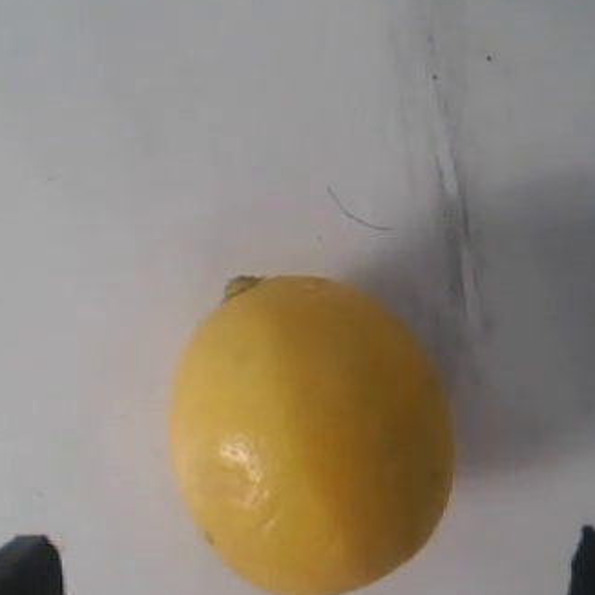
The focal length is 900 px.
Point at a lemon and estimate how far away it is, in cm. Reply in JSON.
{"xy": [307, 418], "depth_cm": 16.2}
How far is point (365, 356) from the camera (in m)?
0.164
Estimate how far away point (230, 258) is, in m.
0.209
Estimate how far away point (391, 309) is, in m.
0.213
